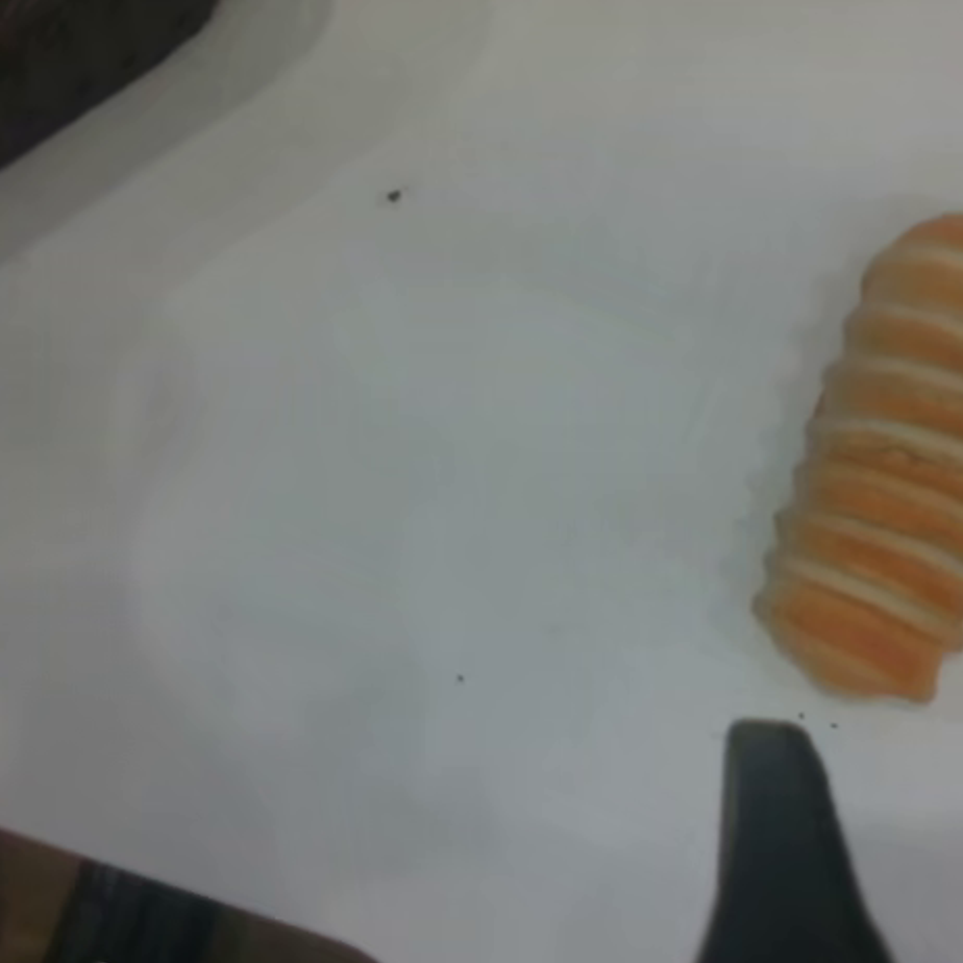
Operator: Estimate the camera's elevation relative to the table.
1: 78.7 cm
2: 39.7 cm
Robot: 2
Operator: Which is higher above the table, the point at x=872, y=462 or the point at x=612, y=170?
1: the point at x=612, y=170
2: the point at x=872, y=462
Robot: 2
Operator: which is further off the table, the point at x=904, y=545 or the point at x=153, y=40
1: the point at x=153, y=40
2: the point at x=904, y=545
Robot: 2
